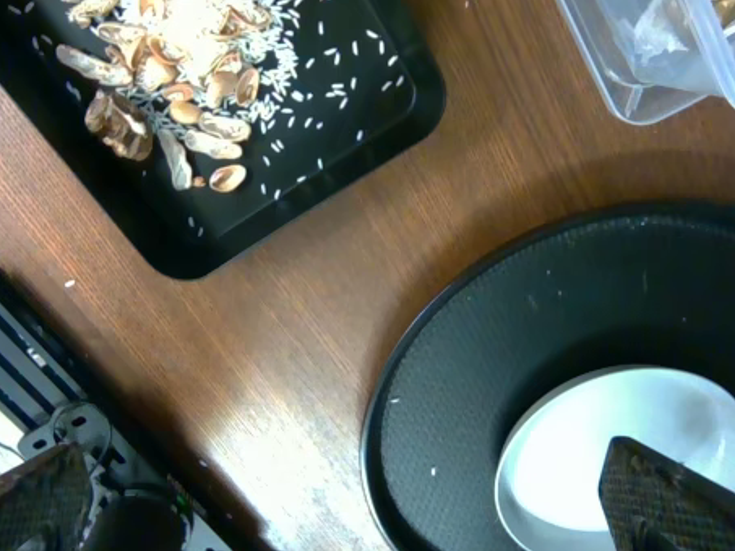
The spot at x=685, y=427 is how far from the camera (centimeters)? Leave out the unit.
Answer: 39.4
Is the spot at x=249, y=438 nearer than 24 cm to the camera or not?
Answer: no
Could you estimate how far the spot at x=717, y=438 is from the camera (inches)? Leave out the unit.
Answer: 15.6
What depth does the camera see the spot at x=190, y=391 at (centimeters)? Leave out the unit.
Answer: 36.9
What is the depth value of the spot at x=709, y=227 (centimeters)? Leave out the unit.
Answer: 33.8
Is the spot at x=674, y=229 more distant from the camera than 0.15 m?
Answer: yes
